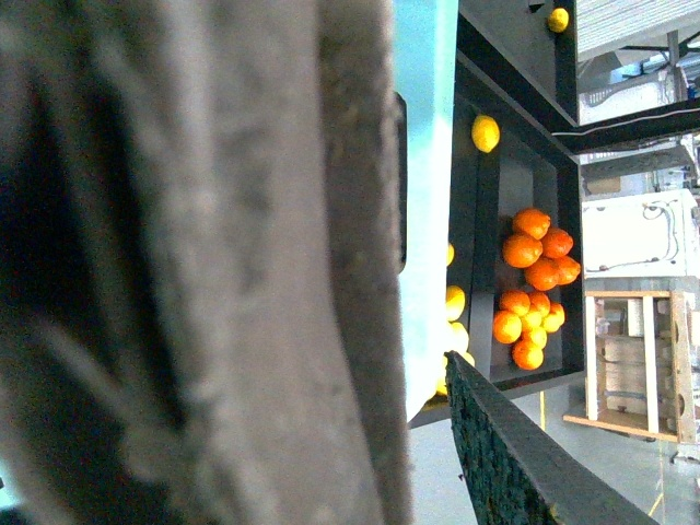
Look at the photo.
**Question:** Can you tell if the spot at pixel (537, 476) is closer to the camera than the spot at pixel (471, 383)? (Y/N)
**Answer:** Y

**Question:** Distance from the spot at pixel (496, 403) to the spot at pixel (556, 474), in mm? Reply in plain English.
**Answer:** ~19 mm

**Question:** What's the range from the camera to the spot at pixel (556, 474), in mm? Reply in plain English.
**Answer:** 65 mm, roughly.

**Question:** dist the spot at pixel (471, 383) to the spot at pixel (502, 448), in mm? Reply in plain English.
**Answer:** Roughly 18 mm.

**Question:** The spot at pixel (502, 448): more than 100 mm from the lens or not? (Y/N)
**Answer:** N

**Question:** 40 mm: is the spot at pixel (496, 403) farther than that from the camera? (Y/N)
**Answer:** Y

